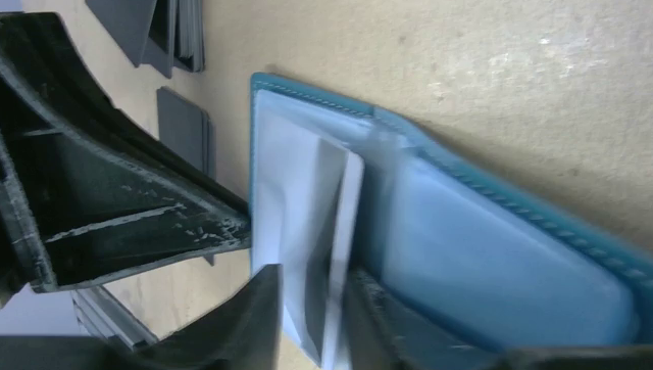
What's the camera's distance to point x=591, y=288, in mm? 90 mm
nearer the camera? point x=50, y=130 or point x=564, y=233 Point x=564, y=233
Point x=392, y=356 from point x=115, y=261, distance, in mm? 145 mm
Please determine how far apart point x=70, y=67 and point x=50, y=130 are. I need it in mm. 35 mm
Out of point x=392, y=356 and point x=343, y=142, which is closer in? Point x=392, y=356
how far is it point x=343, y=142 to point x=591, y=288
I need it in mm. 75 mm
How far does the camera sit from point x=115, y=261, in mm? 178 mm
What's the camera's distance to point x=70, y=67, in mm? 172 mm
